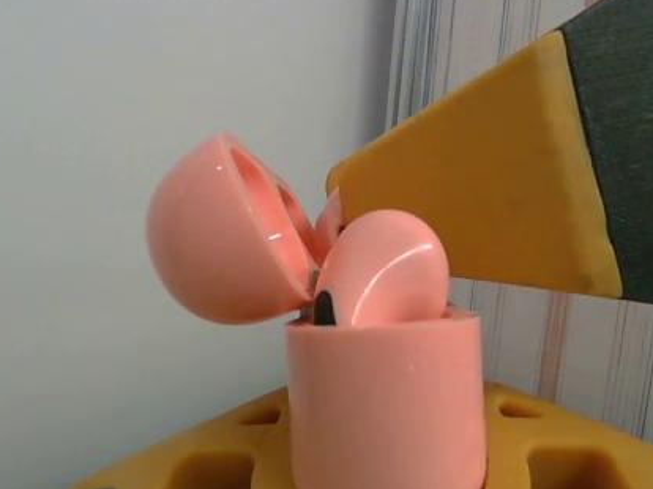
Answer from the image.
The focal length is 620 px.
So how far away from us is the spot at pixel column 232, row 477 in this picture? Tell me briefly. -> From the lens, the spot at pixel column 232, row 477 is about 7.5 centimeters away.
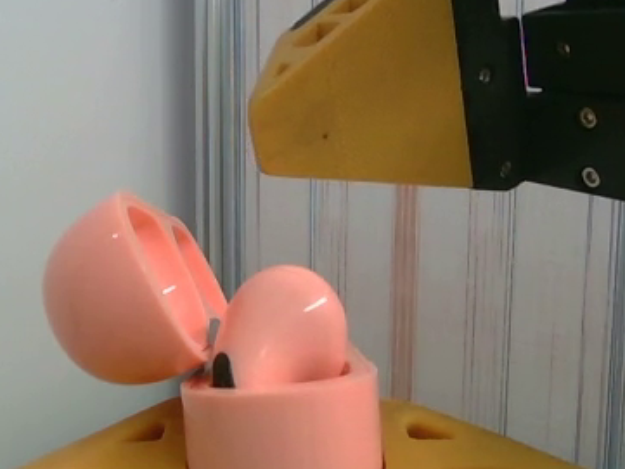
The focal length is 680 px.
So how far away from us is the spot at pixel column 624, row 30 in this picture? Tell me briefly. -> From the lens, the spot at pixel column 624, row 30 is about 14.3 centimeters away.
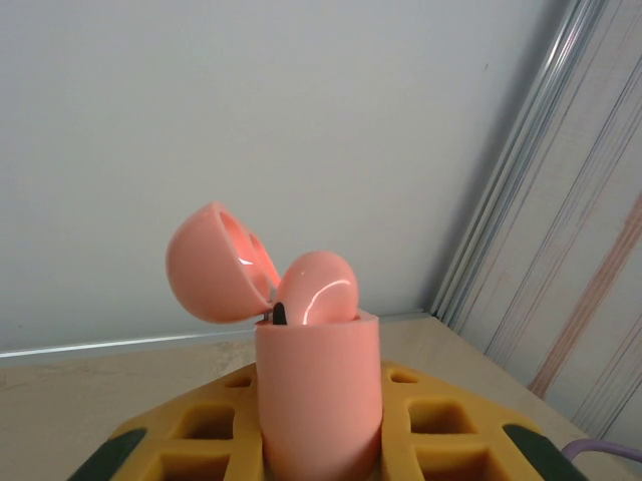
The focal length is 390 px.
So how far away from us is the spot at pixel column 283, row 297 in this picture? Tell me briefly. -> From the lens, the spot at pixel column 283, row 297 is about 7.0 centimeters away.
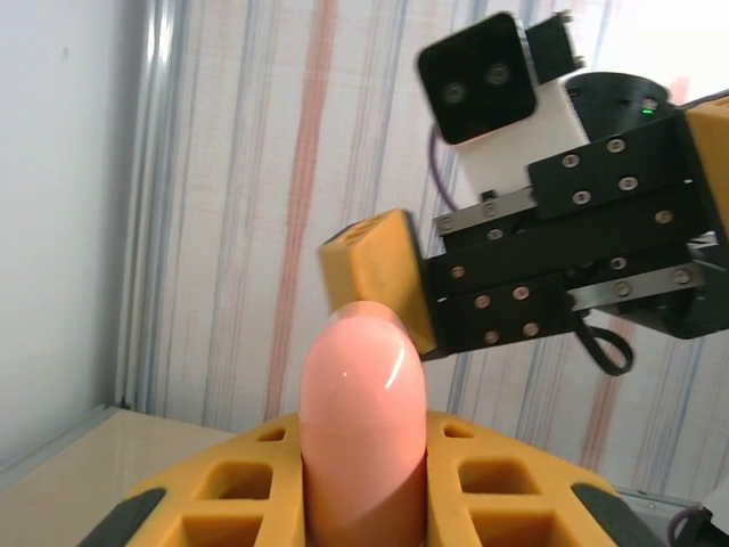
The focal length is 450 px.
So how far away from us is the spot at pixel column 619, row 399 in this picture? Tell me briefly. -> From the lens, the spot at pixel column 619, row 399 is about 70.1 centimeters away.
